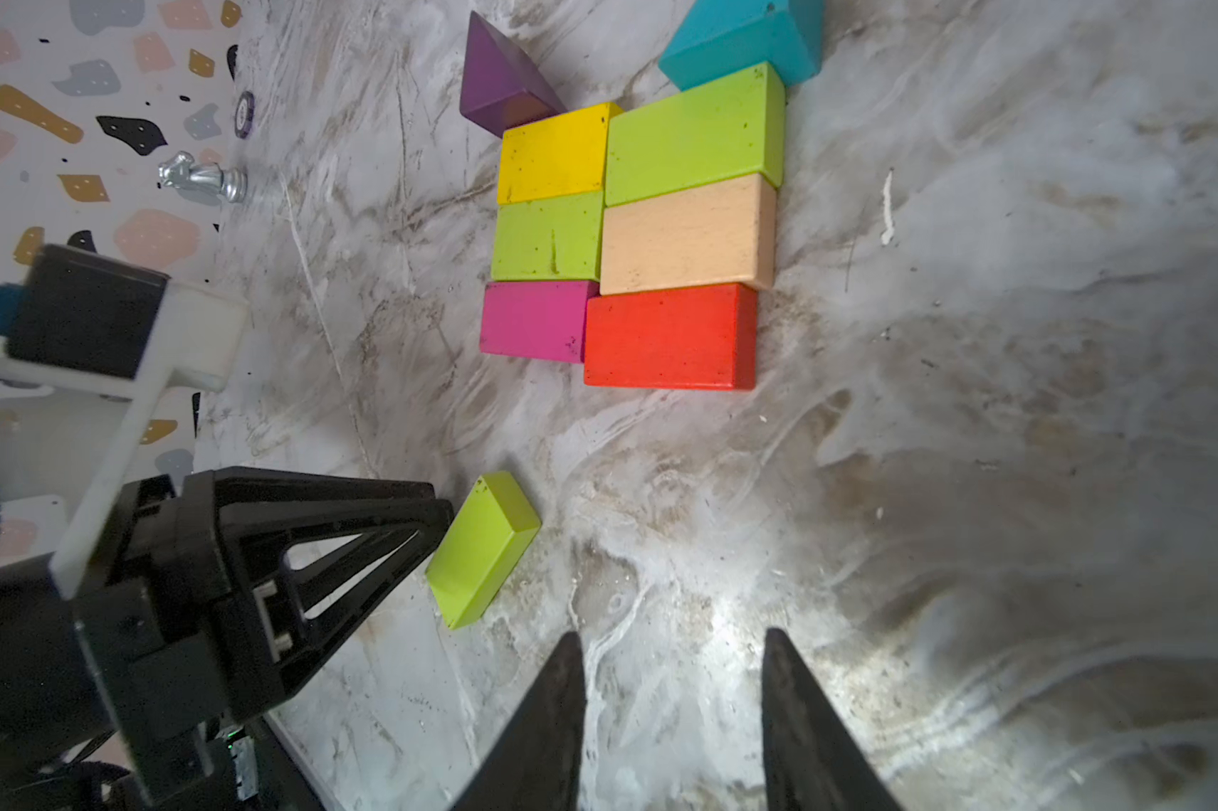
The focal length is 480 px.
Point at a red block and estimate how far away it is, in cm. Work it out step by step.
Location: (676, 338)
Opposite edges: (669, 388), (672, 290)
Size in the image = √((672 − 669)² + (388 − 290)²) = 98 px
Real size ≈ 2.9 cm
Depth = focal length × real size ÷ size in the image = 480 × 2.9 ÷ 98 = 14.2 cm
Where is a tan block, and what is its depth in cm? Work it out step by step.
Location: (695, 237)
Opposite edges: (686, 189), (689, 286)
Size in the image = √((689 − 686)² + (286 − 189)²) = 97 px
Real size ≈ 2.8 cm
Depth = focal length × real size ÷ size in the image = 480 × 2.8 ÷ 97 = 13.9 cm
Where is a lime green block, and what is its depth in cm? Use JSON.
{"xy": [705, 136], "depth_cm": 14.6}
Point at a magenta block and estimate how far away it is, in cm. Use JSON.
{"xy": [534, 314], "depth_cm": 18.5}
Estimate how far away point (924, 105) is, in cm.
12.7
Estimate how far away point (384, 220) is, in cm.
28.4
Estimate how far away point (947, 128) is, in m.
0.124
